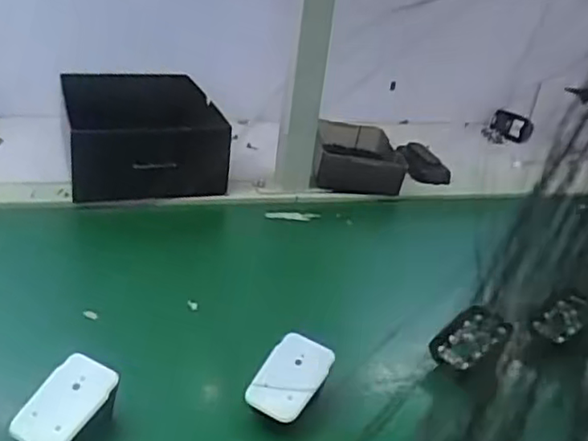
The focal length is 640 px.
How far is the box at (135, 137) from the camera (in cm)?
82.7
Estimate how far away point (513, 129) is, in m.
1.11
